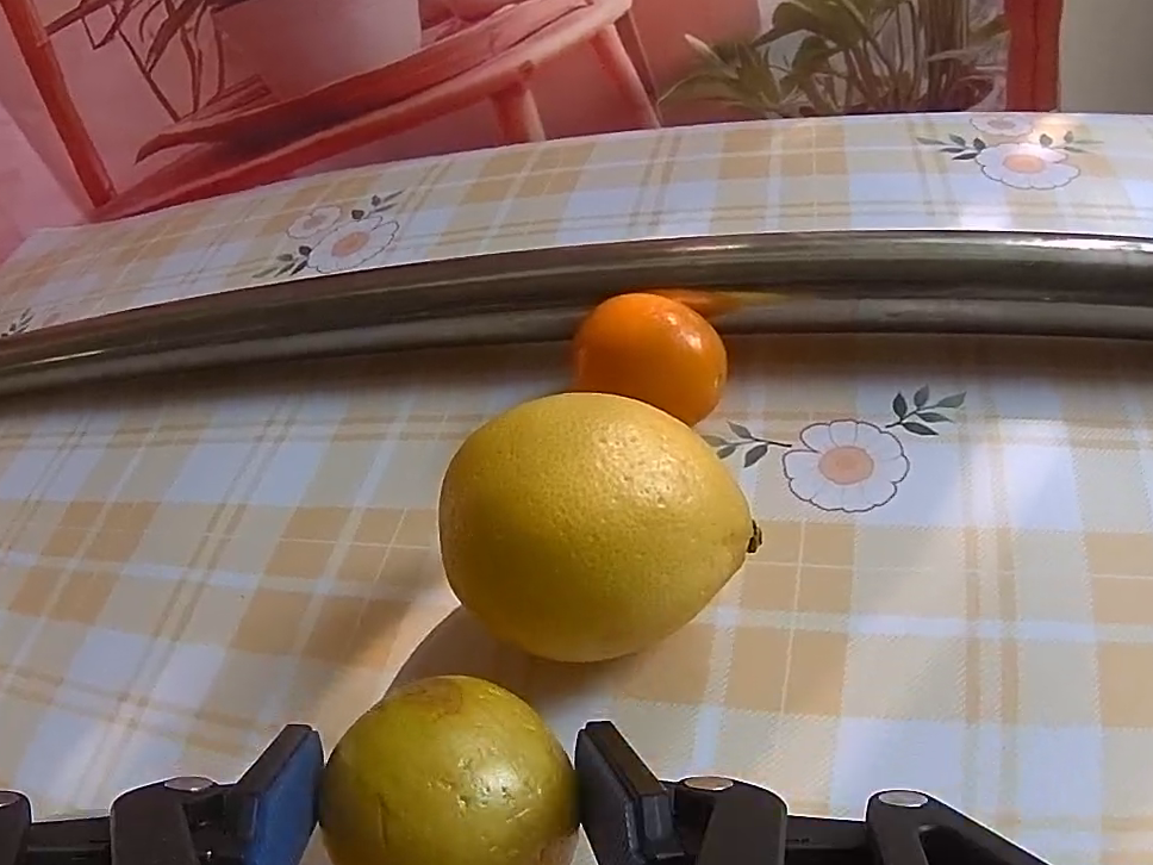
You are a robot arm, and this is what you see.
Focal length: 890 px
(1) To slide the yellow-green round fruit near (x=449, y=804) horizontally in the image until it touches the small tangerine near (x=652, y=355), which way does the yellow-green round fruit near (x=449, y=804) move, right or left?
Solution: Right.
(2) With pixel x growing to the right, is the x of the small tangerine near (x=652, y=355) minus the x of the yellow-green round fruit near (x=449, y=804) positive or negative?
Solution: Positive.
